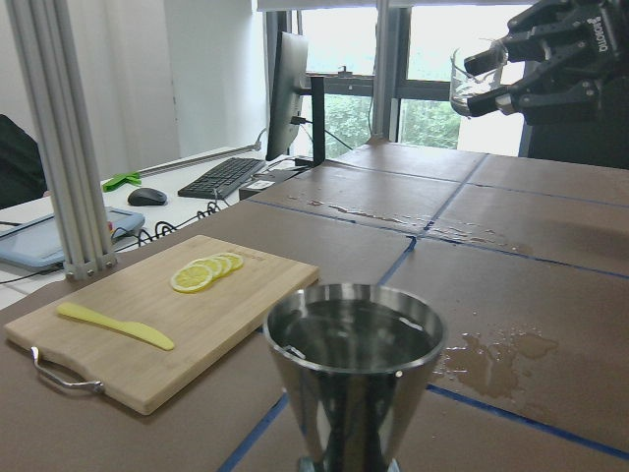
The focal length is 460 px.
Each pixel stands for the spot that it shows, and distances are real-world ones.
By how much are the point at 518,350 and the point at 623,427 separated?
0.127 m

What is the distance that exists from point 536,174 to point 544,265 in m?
0.612

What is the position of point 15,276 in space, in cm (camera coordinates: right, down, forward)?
(-57.9, 7.4, 88.0)

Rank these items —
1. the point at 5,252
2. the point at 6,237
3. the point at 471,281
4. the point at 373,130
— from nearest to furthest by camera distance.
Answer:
the point at 471,281 → the point at 5,252 → the point at 6,237 → the point at 373,130

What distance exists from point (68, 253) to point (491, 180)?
3.287ft

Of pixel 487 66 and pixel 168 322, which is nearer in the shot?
pixel 487 66

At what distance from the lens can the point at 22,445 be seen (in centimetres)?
39.3

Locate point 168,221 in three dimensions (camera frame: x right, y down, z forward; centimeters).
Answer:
(-37.2, -4.3, 116.2)

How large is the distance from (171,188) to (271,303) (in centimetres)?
95.2

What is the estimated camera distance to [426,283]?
679 mm

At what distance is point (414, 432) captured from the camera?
418 millimetres

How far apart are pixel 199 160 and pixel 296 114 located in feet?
1.696

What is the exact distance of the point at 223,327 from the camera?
531 millimetres

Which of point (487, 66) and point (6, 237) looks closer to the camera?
point (487, 66)

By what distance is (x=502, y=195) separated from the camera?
108.5 centimetres

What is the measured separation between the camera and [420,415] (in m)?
0.438

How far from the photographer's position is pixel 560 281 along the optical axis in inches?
27.15

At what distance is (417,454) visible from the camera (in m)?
0.395

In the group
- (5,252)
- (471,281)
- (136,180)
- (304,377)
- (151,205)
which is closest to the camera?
(304,377)

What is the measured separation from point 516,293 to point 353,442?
2.004 feet

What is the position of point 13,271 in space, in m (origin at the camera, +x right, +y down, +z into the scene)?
(-0.588, 0.065, 0.888)

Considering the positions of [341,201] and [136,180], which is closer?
[341,201]

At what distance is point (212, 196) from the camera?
133.0 centimetres
